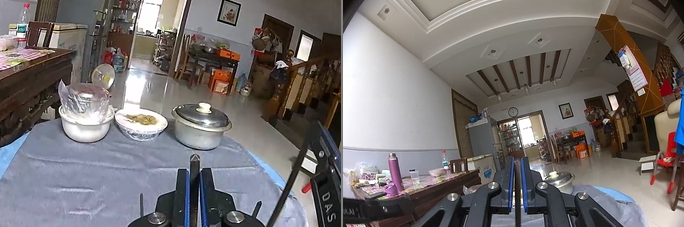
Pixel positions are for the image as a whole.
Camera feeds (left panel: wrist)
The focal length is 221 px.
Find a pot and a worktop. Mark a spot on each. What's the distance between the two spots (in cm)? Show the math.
Pot: pixel (201, 128), depth ≈ 71.2 cm
Worktop: pixel (83, 188), depth ≈ 44.1 cm
Offset in the image plane ≈ 30.3 cm
Depth offset = 71.2 - 44.1 = 27.1 cm
Distance = √(offset in the image plane² + depth offset²) = √(30.3² + 27.1²) = 40.7 cm
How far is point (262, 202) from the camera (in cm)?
54.5
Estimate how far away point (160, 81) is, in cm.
412.0
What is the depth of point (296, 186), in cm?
172.5
